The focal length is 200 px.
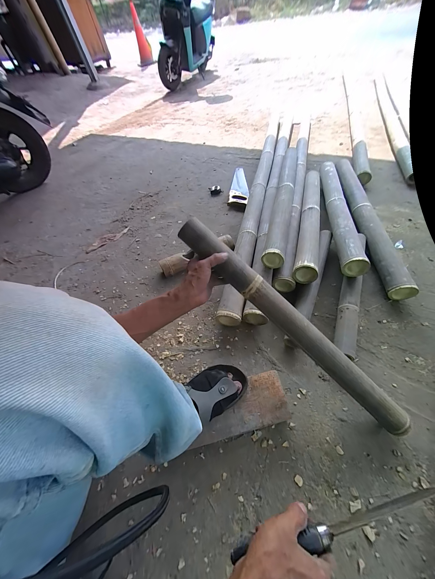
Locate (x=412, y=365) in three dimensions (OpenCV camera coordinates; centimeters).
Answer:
(58.6, 22.9, 60.6)

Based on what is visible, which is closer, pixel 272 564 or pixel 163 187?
pixel 272 564

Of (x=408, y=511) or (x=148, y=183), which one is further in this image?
(x=148, y=183)

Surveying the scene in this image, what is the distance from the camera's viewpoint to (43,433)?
3.91 inches

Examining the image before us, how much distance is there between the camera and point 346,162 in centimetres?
123.4

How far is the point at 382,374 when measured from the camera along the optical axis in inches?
23.49

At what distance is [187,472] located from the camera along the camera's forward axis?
490 mm

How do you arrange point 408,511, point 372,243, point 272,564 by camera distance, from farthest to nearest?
point 372,243 → point 408,511 → point 272,564

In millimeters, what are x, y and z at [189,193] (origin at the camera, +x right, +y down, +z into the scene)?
(-189, -639, 1340)

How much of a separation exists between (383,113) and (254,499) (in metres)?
2.914

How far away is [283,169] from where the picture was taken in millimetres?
1192

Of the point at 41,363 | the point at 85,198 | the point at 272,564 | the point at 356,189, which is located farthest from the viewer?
the point at 85,198

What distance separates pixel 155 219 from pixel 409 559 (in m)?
1.441

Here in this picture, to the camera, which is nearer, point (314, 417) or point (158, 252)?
point (314, 417)

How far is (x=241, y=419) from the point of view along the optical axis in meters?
0.503

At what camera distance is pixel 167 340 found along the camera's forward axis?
0.707 metres

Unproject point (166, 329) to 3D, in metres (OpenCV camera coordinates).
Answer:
(-0.184, 0.146, 0.730)

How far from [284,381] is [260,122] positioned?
267.6 cm

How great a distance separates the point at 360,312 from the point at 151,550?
856mm

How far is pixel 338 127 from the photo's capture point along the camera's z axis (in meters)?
1.925

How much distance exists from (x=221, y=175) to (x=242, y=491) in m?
1.630

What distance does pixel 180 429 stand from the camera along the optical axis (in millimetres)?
277

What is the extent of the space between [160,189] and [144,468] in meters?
1.479
